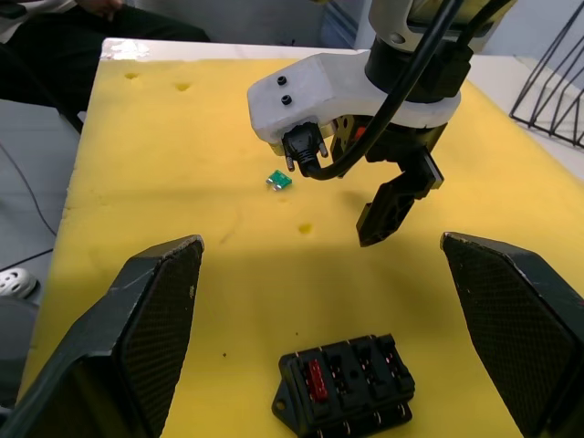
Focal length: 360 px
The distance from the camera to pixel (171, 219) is 0.275 metres.
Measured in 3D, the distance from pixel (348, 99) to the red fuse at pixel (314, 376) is 0.140 metres.
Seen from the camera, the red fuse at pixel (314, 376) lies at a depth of 0.179 metres.
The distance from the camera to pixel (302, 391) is 0.183 metres.
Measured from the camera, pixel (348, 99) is 0.185 metres away.
